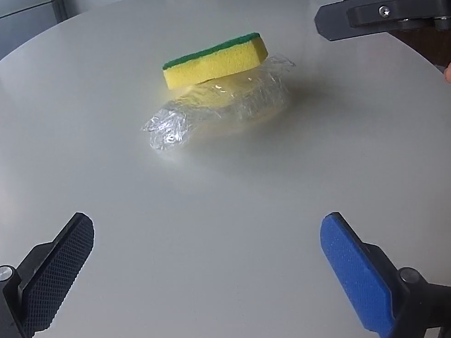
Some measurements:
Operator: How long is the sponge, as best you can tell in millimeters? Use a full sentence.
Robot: Along its longest axis, the sponge measures 97 millimeters.
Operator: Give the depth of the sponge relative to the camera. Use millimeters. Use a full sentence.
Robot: The distance from the camera to the sponge is 230 millimeters.
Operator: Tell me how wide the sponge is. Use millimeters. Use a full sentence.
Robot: The sponge is approximately 27 millimeters in width.
